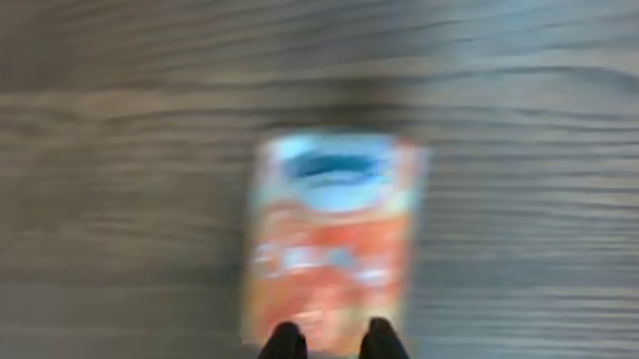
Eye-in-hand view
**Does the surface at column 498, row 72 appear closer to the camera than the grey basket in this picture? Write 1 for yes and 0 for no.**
This image doesn't seem to have a grey basket in it.

